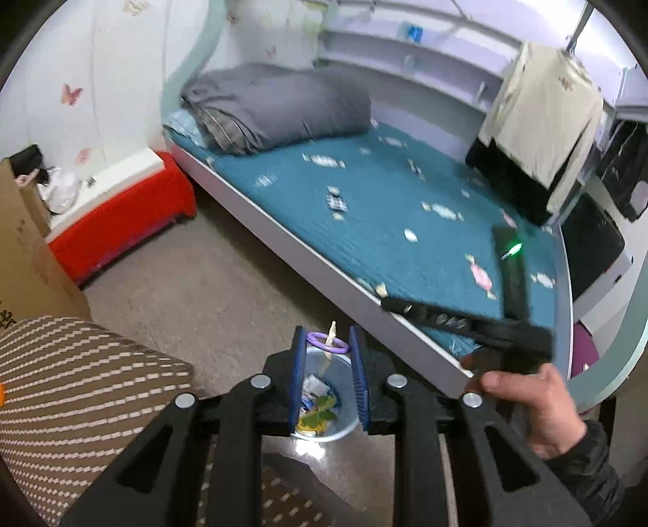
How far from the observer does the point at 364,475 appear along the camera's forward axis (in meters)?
0.62

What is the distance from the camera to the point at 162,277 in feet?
3.17

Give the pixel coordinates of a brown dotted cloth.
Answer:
[81,384]

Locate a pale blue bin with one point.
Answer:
(344, 429)

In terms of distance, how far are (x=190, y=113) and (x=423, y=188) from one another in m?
1.17

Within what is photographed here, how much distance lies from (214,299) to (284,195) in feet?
1.73

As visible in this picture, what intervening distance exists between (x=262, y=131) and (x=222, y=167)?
205 mm

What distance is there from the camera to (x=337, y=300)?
691mm

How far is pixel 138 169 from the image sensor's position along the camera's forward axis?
2.728 ft

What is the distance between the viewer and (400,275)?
1.964ft

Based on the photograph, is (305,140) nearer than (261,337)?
No

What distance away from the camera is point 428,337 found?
528 mm

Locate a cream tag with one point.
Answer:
(331,334)

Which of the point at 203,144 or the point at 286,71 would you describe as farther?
the point at 286,71

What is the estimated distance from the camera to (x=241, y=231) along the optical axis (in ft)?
3.96

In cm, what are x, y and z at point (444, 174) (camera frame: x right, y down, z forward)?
(59.0, -48.0, 107.6)

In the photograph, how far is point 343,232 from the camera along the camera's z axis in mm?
675

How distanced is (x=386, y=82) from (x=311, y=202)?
1195mm

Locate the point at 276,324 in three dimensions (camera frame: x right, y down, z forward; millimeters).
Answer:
(-193, 208, 931)

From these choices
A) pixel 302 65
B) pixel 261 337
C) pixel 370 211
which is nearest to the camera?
pixel 370 211
